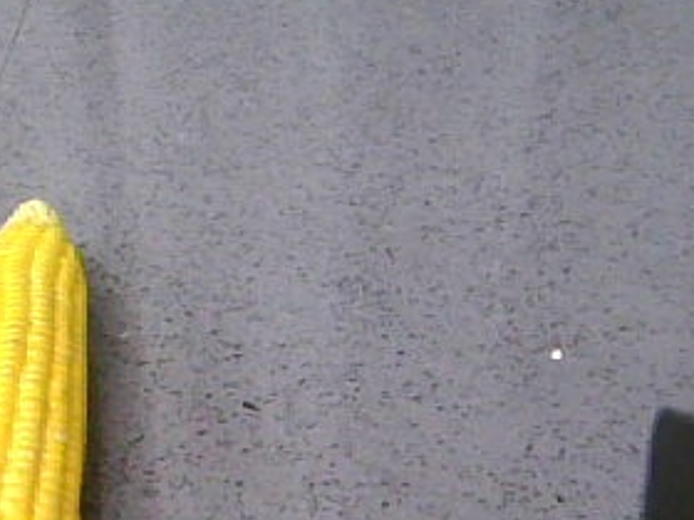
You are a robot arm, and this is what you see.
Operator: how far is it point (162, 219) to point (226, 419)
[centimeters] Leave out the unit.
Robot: 11.7
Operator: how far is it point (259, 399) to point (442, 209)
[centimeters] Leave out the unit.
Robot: 13.1
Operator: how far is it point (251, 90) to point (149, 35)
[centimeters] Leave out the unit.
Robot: 7.7
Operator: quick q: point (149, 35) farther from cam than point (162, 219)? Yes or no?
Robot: yes
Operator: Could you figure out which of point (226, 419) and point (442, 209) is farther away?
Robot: point (442, 209)
